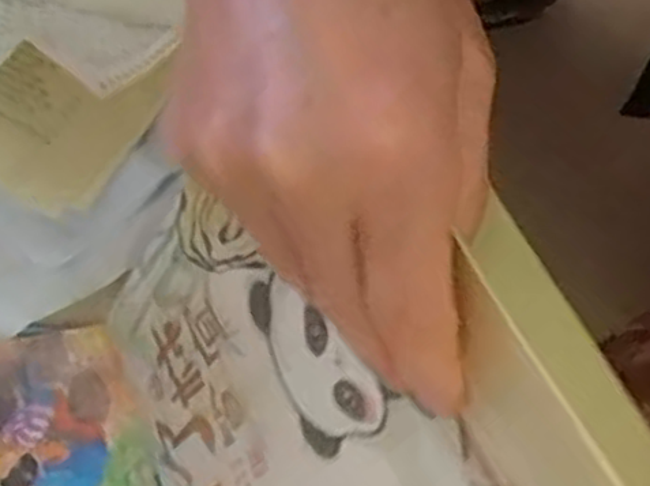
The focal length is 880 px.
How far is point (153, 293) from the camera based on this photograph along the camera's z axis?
1.291ft

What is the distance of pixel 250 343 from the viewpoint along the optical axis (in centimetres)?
33.9

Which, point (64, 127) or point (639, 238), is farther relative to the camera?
point (639, 238)

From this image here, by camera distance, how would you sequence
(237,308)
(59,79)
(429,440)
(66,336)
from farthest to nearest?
(59,79)
(66,336)
(237,308)
(429,440)

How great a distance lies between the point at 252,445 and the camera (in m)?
0.350

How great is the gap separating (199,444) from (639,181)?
0.349 meters

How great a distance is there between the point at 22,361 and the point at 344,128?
0.330 m

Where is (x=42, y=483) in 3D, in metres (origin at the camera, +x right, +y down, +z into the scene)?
(-0.140, 0.119, 0.438)

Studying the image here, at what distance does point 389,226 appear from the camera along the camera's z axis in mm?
192

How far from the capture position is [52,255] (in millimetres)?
473

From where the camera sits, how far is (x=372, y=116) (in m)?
0.182

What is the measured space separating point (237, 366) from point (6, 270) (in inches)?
7.19

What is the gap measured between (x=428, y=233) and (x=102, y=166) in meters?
0.330

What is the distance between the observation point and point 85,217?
0.480 metres

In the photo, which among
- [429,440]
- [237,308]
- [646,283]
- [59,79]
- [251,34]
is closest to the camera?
[251,34]

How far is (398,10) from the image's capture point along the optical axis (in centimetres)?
18.5

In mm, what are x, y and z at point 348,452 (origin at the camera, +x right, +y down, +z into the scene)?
(7, 69, 305)

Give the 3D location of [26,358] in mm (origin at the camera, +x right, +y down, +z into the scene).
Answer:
(-157, 61, 456)

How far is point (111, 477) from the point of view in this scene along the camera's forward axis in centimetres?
44.2

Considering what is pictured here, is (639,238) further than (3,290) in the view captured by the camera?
Yes

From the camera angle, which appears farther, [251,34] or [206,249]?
[206,249]

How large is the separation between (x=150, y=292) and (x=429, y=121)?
24.0 centimetres
